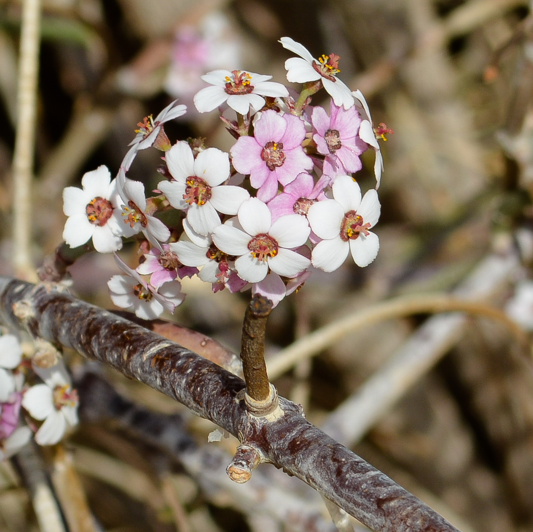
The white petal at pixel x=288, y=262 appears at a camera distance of 12.2 cm.
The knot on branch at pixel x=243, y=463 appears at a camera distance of 11.8 cm.
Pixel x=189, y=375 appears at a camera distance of 12.7 cm.
